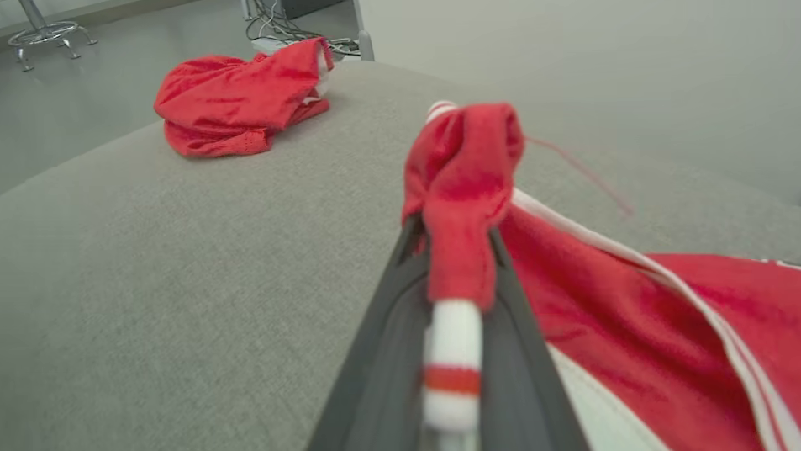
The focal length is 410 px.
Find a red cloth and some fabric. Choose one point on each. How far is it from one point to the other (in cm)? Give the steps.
Red cloth: at (229, 99), depth ≈ 37.1 cm
Fabric: at (147, 291), depth ≈ 24.9 cm
Difference across the image ≈ 14.4 cm
Depth difference = 37.1 - 24.9 = 12.2 cm
Total distance = √(difference across the image² + depth difference²) = √(14.4² + 12.2²) = 18.9 cm
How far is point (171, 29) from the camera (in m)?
2.156
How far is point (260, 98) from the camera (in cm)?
37.2
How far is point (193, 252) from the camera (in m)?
0.272
